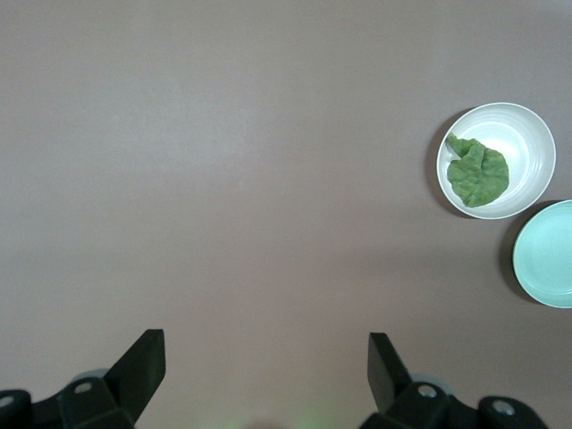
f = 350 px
Prompt: Could you estimate how far the lettuce @ column 479, row 172 is from the camera? Give it in centimetres. No need to be exact. Digits only.
Response: 60

Prompt: how far away is the beige plate @ column 528, row 135 from the lettuce @ column 479, row 172
Give it in centimetres. No need to be exact. Digits only.
Response: 10

Prompt: Distance between the spot at pixel column 135, row 380 and the spot at pixel column 416, row 327 please
Give it in centimetres. No need to be exact. Digits only.
Response: 64

Prompt: Along the viewing direction, how far away is the beige plate @ column 528, row 135? Give it in centimetres. No need to be exact. Digits only.
Response: 59

Prompt: At what distance from the camera does the spot at pixel column 435, row 336 appear? Give it in centimetres. No need to be exact. Digits only.
Response: 66

Prompt: Give me the depth of the spot at pixel column 48, row 92. Give it in centimetres. No need to be exact. Digits only.
Response: 63

Prompt: depth of the spot at pixel column 241, row 67
Give it in centimetres. No need to be exact. Digits only.
Response: 61

Prompt: Check if the spot at pixel column 135, row 380 is closer to camera than the spot at pixel column 36, row 272.
Response: Yes

